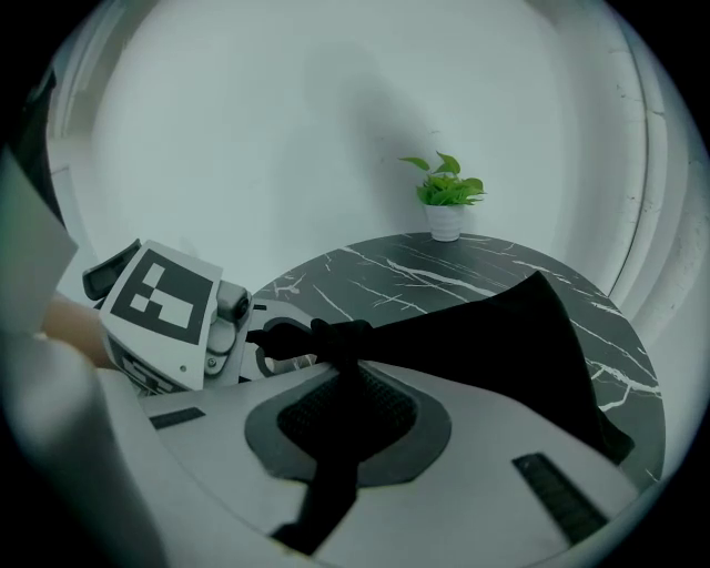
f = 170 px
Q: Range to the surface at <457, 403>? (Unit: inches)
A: 2.2 in
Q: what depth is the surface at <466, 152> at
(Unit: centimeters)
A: 34.3 cm
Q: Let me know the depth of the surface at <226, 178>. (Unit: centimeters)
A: 44.4 cm
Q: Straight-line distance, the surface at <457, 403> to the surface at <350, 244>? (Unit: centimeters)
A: 52.4 cm
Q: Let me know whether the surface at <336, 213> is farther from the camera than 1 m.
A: no
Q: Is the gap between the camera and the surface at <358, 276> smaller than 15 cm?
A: no
